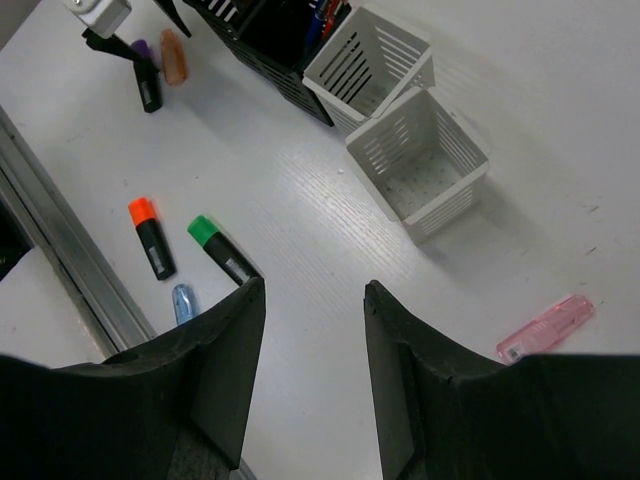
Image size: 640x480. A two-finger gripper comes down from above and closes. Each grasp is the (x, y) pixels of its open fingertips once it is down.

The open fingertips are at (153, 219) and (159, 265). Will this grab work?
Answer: No

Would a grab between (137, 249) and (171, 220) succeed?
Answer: Yes

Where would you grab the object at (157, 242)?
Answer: [[141, 248], [169, 228]]

